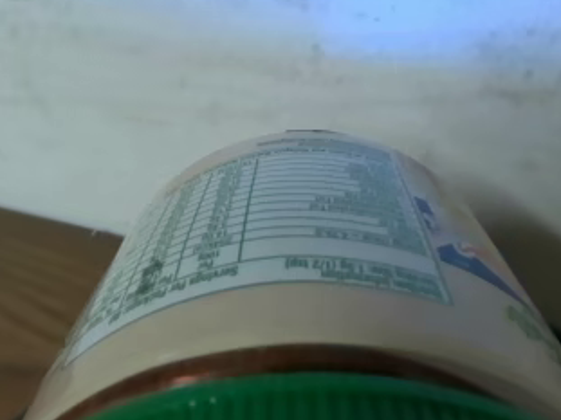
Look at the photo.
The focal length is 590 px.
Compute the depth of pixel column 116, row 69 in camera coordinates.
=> roughly 8.9 in
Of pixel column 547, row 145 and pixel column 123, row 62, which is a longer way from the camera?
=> pixel column 123, row 62
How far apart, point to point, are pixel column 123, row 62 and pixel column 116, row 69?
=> roughly 0.2 in
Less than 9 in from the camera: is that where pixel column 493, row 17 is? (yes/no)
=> yes
